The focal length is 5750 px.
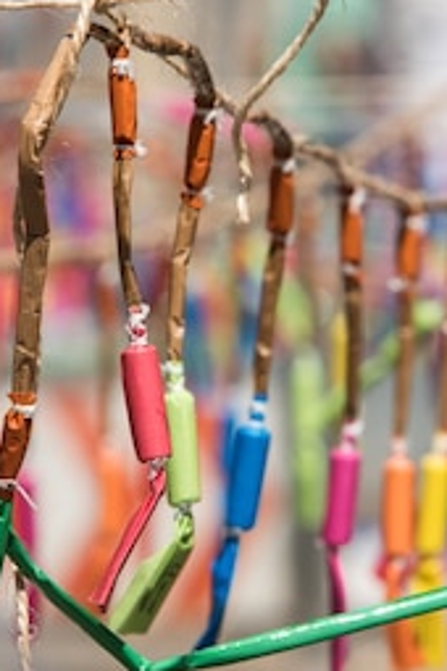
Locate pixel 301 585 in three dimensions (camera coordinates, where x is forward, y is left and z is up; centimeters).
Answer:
(1874, -25, -81)

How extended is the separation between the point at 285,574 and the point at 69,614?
602 inches

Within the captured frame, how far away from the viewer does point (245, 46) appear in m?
18.1

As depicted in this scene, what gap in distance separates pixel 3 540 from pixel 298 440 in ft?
11.6

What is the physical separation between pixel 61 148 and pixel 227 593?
79 cm

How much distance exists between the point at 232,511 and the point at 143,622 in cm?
28

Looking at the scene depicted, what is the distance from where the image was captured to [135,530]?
434cm

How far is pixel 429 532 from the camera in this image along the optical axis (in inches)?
243

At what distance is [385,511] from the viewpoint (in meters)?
6.10

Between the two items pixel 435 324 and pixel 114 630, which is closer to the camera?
pixel 114 630

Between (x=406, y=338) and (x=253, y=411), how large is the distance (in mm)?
1561

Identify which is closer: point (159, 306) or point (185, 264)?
point (185, 264)

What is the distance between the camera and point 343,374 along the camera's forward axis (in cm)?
624

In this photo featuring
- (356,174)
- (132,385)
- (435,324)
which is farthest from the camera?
(435,324)

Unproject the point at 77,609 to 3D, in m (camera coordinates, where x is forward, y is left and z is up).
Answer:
(4.28, 0.11, -0.20)

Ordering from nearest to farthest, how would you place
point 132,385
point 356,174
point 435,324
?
point 132,385 < point 356,174 < point 435,324

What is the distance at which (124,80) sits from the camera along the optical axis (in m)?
4.33

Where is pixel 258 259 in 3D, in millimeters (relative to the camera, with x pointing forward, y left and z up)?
(9808, -61, 130)

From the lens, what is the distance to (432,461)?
635 centimetres

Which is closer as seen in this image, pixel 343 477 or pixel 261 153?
pixel 343 477

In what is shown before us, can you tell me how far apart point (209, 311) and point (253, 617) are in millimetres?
9348

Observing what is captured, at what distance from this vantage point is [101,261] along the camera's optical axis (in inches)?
314

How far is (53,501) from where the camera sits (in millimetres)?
16891
